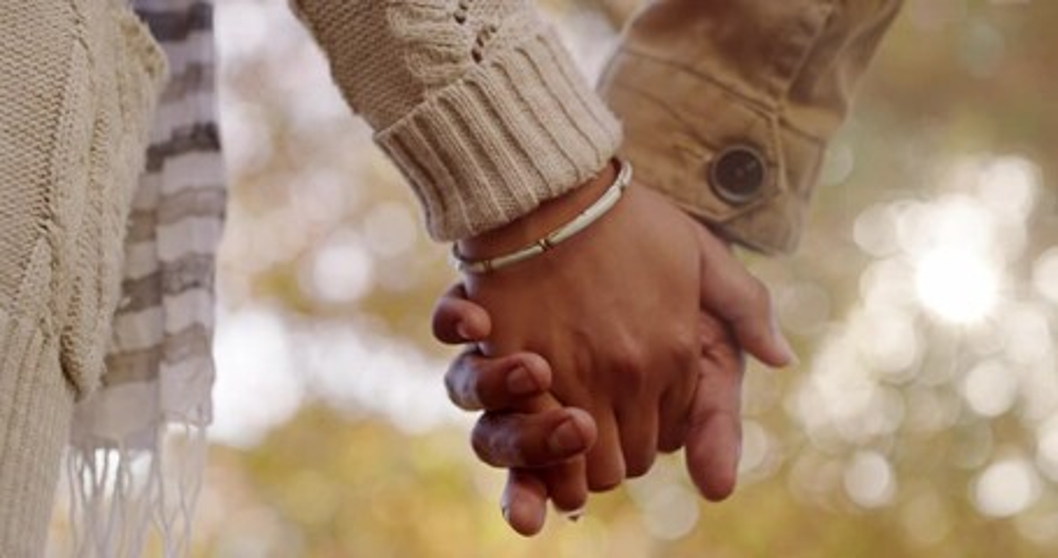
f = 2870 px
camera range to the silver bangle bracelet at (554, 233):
42 in.
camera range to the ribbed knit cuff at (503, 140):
41 in.
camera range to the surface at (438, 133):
41 in.
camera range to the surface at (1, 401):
34 in.
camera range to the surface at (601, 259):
43 in.
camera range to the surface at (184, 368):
43 in.
